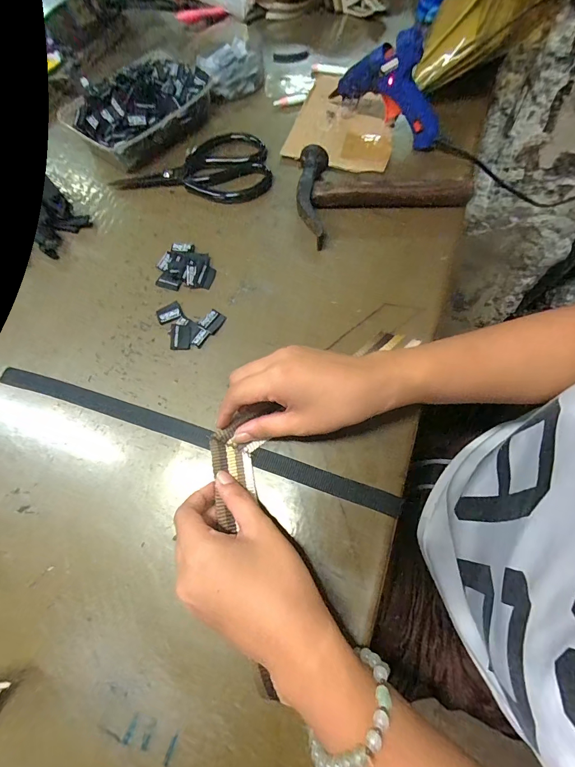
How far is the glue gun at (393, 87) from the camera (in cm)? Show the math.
Endpoints: (340, 78), (438, 139)
Real size ≈ 12.9 cm
Apparent size = √((438 - 340)² + (139 - 78)²) = 115 px
Focal length ≈ 350 px
Depth = focal length × real size / apparent size = 350 × 12.9 / 115 = 39.3 cm
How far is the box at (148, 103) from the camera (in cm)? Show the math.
Endpoints: (88, 145), (246, 42)
Real size ≈ 24.3 cm
Apparent size = √((246 - 88)² + (145 - 42)²) = 189 px
Depth = focal length × real size / apparent size = 350 × 24.3 / 189 = 45.0 cm
